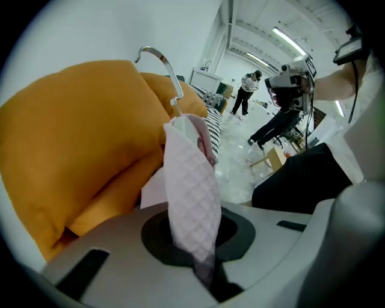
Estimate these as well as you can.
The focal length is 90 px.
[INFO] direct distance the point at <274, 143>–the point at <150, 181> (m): 3.522
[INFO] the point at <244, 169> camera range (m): 1.124
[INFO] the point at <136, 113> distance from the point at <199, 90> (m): 1.085
